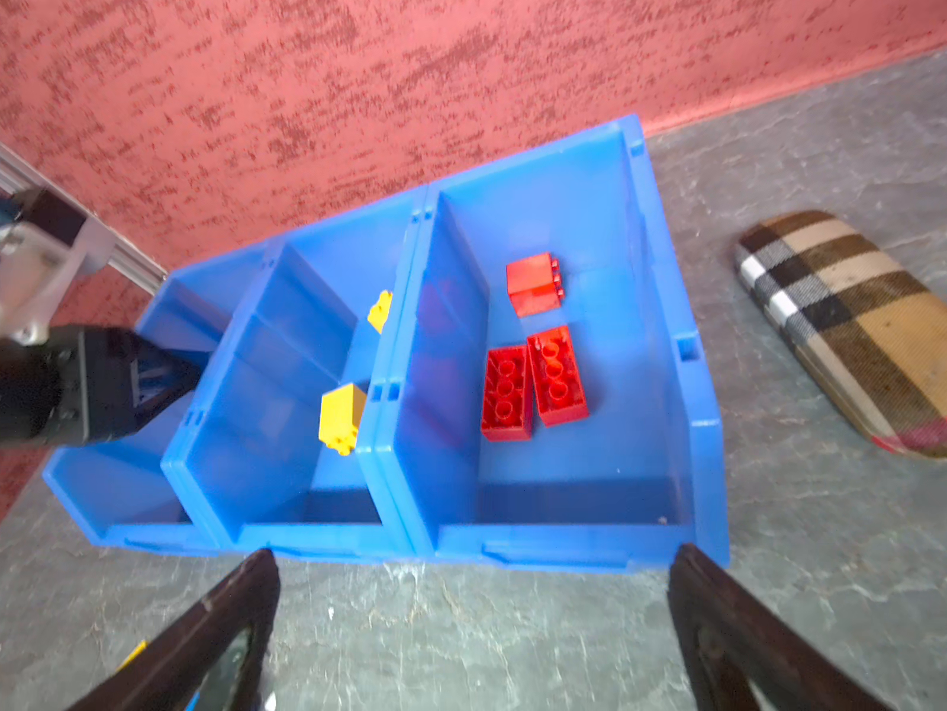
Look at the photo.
Suppose a toss meant for the yellow lego at [342, 403] hit the red lego at [535, 290] instead. Did it go wide to the left or right of the target, as seen by the camera?
A) right
B) left
Answer: A
If I crop a thin strip at a time from the right side, which of the yellow lego at [342, 403] or the red lego at [535, 290] stays in the picture longer?
A) the yellow lego
B) the red lego
Answer: A
Suppose two grippers wait at opposite side edges of the image. Which one, left or right, has the longer reach to the plaid case at [918, 381]?
A) left
B) right
Answer: A
Sweeping upward from the bottom border of the picture, would the red lego at [535, 290] be reached after the yellow lego at [342, 403]?
A) yes
B) no
Answer: A
